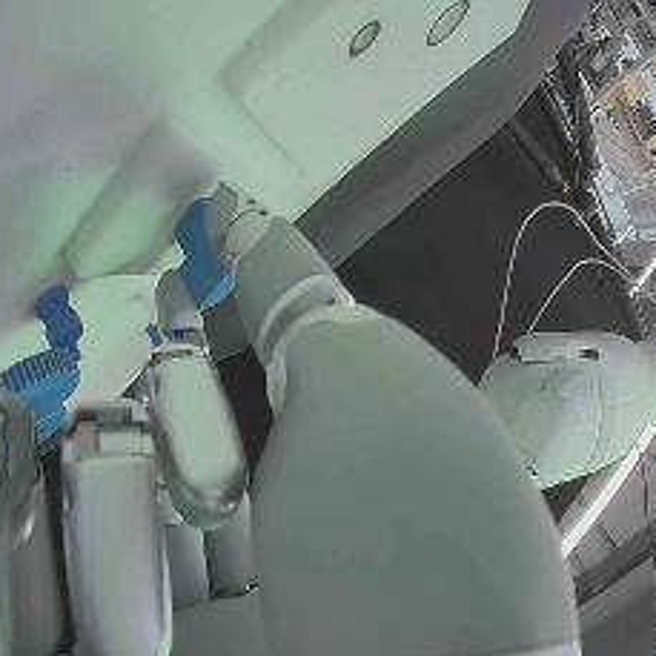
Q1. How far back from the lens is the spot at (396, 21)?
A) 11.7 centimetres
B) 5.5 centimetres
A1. A

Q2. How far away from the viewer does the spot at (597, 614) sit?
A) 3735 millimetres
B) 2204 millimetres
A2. B

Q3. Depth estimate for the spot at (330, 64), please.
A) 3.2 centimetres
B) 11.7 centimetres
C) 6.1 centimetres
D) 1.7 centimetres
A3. B

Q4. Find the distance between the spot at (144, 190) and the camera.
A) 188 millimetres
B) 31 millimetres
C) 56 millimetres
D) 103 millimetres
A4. D

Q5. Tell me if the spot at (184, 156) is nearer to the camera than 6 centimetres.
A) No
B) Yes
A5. A

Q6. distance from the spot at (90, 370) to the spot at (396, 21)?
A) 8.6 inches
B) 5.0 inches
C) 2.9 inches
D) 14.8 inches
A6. A

